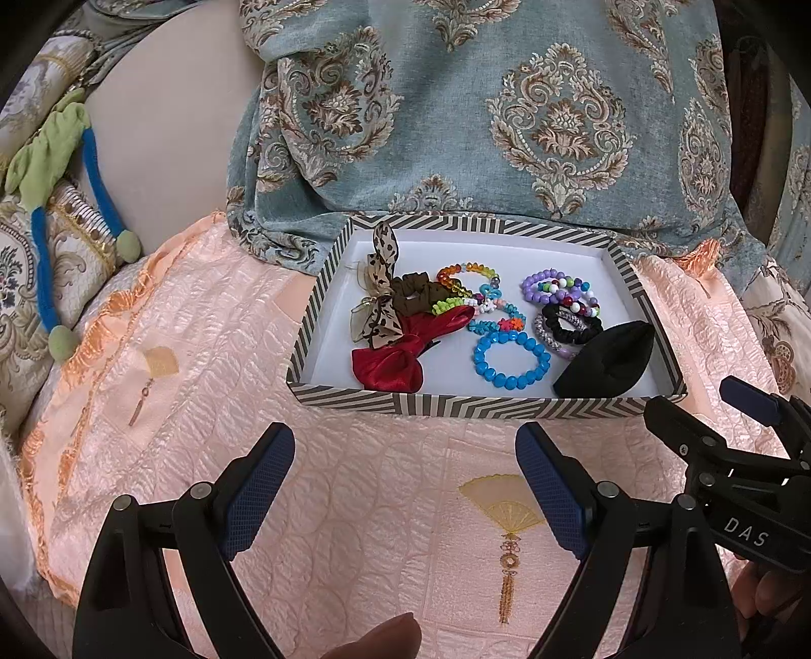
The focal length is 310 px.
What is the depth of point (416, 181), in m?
0.368
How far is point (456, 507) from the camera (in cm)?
18.0
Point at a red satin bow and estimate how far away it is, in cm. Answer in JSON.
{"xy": [393, 367], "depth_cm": 23.3}
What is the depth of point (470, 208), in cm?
36.2
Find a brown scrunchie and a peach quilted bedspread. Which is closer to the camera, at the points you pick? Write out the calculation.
Brown scrunchie: at (418, 294), depth ≈ 28.5 cm
Peach quilted bedspread: at (370, 532), depth ≈ 16.9 cm
Depths: 16.9 < 28.5
Answer: peach quilted bedspread
